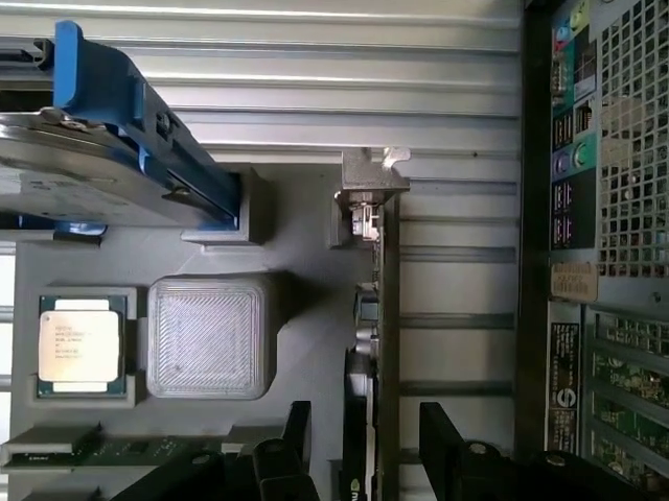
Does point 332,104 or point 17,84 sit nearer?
point 17,84

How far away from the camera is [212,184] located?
15.9 centimetres

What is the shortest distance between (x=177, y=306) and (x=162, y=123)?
0.050 metres

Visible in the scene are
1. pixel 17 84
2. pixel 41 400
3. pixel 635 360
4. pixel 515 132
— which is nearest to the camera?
pixel 17 84

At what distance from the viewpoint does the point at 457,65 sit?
0.246m

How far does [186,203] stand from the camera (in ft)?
0.520

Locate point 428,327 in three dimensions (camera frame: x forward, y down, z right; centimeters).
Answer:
(24.0, 4.2, 5.5)

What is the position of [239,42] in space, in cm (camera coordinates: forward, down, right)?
(24.4, -12.8, -5.6)

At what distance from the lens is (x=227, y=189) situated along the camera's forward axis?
0.589 feet

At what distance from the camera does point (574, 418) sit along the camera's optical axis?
22.0 cm

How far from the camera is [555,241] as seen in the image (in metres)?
0.218

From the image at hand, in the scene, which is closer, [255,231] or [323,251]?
[255,231]

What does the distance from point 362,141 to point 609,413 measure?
0.195m

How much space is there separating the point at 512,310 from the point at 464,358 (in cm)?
4.0

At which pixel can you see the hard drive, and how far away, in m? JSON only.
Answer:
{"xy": [73, 172], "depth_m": 0.115}

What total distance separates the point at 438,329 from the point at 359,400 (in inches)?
3.87

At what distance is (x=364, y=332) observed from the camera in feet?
0.533

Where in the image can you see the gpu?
(389, 303)

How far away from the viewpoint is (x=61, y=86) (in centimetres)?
7.4
